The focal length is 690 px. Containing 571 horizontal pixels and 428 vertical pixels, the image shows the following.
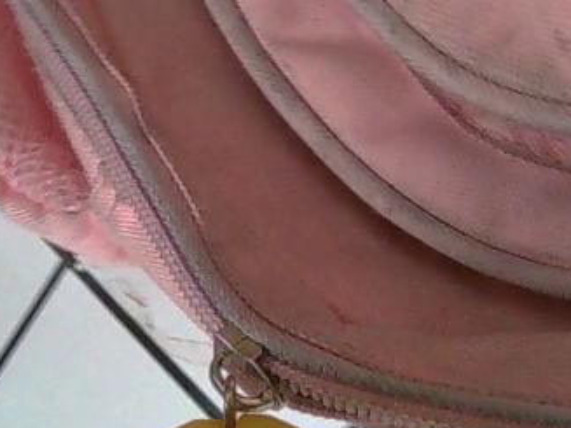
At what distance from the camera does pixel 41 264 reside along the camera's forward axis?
0.216 metres

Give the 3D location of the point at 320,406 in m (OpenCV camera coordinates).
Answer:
(0.005, 0.029, 0.106)

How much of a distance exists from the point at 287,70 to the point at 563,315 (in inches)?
2.60

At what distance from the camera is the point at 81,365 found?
0.673 feet

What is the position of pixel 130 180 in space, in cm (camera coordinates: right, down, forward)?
(-2.7, -0.6, 11.9)

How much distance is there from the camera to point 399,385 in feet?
0.339

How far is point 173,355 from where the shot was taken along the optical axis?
7.57 inches

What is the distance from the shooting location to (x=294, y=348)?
0.344 feet

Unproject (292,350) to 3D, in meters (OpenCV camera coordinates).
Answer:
(0.001, 0.020, 0.105)

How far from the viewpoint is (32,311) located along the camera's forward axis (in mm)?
215

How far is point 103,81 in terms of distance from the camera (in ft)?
0.418

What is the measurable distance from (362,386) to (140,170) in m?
0.052

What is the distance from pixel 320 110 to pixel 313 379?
5.3 cm

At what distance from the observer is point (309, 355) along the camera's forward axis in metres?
0.104

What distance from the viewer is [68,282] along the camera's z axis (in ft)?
0.692
